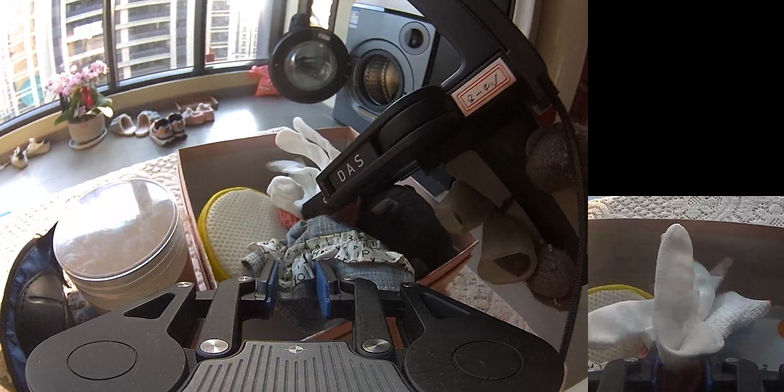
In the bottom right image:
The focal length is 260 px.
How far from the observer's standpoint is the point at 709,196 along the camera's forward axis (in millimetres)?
295

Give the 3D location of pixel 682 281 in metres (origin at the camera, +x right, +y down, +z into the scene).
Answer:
(-0.002, -0.005, 0.116)

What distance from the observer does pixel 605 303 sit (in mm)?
182

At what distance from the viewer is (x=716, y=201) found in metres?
0.290

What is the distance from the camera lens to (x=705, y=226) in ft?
0.619

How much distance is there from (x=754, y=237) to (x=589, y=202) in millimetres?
257

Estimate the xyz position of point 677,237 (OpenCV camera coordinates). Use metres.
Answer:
(-0.004, -0.026, 0.120)

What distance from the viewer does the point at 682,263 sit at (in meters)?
0.118

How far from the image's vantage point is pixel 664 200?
0.307 meters

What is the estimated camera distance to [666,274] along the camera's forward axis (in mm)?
116

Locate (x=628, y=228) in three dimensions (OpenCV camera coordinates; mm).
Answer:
(-48, -53, 209)

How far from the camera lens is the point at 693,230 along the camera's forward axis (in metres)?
0.193

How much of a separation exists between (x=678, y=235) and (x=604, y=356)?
0.097 metres

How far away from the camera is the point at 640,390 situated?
0.284 ft
